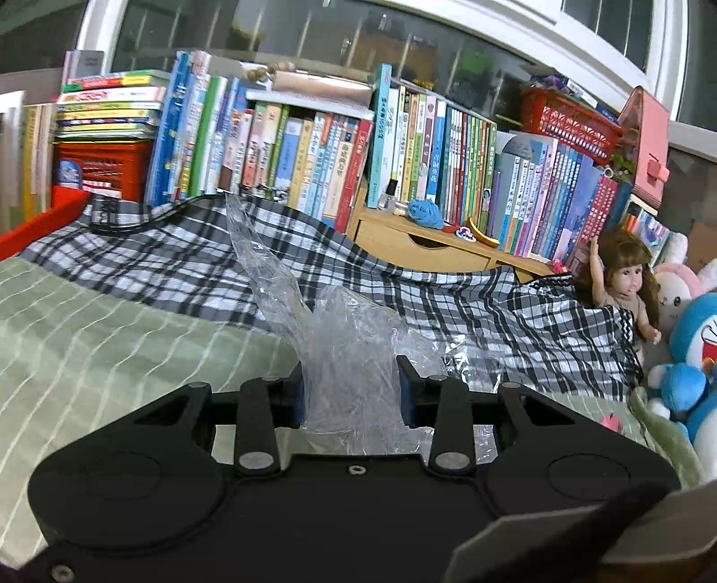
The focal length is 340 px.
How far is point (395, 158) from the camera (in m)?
0.54
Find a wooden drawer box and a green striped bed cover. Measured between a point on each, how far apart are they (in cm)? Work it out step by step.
Wooden drawer box: pixel (421, 246), depth ≈ 56.1 cm
Green striped bed cover: pixel (90, 341), depth ≈ 23.7 cm
Difference across the image ≈ 37.8 cm
Depth difference = 56.1 − 23.7 = 32.4 cm
Straight-line distance = √(difference across the image² + depth difference²) = √(37.8² + 32.4²) = 49.8 cm
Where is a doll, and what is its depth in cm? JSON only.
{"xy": [623, 278], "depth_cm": 44.8}
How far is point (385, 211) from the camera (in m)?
0.56
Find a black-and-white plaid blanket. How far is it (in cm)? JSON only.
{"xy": [471, 295], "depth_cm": 55.4}
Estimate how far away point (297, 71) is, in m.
0.47
